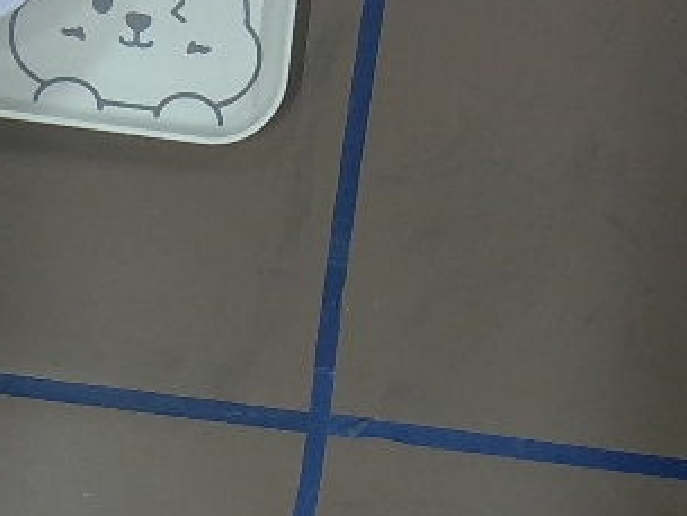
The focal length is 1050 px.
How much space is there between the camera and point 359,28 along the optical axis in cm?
50.4

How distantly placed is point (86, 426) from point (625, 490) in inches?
10.32

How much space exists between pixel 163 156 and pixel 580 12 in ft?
0.69

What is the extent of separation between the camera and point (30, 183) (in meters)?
0.48

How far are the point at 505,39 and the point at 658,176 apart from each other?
0.325 feet

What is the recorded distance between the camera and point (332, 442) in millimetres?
497

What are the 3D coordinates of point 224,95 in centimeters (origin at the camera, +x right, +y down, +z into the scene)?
(-5.6, -7.5, 49.3)

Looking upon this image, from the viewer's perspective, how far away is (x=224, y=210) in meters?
0.49

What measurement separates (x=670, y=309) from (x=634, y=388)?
0.04 meters

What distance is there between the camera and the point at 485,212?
0.51 m

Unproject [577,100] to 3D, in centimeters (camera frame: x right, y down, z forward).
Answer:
(11.1, -7.4, 51.7)

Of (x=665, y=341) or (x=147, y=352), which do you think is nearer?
(x=147, y=352)

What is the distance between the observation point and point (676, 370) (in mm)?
520

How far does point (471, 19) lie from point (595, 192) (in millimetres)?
101

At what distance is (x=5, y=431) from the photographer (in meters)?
0.47

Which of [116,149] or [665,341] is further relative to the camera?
[665,341]

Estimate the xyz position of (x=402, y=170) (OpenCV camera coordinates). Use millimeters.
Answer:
(27, -41, 505)

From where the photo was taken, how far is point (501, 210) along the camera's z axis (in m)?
0.51

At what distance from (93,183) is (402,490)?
206 mm

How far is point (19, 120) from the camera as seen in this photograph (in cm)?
48.1
